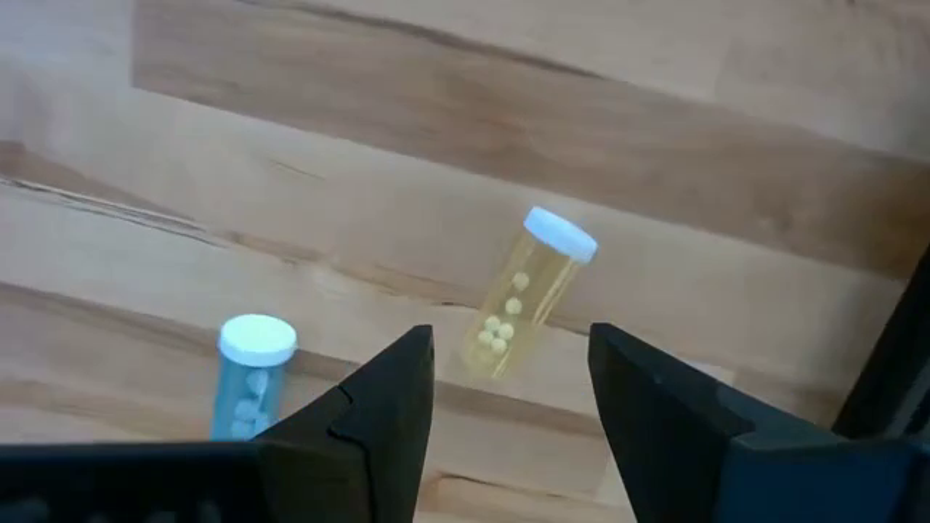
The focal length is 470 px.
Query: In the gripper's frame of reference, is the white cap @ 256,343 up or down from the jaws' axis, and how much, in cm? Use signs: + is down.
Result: 4.0
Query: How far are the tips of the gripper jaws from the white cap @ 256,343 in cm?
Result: 12.4
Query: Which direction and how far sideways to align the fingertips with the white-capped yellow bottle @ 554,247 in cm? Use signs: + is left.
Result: -2.0
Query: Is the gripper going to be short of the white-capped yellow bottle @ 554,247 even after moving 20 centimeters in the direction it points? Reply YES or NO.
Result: NO
